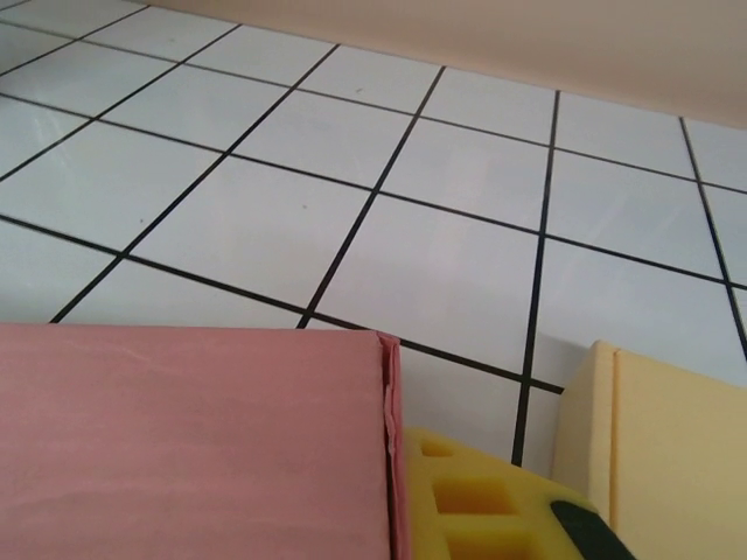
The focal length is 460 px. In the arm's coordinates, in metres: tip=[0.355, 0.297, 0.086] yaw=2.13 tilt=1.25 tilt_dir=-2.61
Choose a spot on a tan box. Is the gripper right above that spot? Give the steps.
Tan box: pixel (651, 436)
Spot straight below the gripper: (383, 454)
Error right in the picture ≈ 0.084 m
Error up in the picture ≈ 0.023 m
Picture right, in the arm's axes = (cos(yaw), sin(yaw)) = (cos(2.13), sin(2.13)) = (-0.531, 0.848)
Picture up, in the arm's axes = (-sin(yaw), cos(yaw)) = (-0.848, -0.531)
Move = error right * picture right + error up * picture up = 0.084 * (-0.531, 0.848) + 0.023 * (-0.848, -0.531) = (-0.064, 0.059) m
Target = tip + move = (0.355, 0.297) + (-0.064, 0.059) = (0.291, 0.356) m
Length of the move = sqrt((-0.064)^2 + 0.059^2) = 0.087 m
Lined up (within 0.02 m)? 0.087 >= 0.02, so no
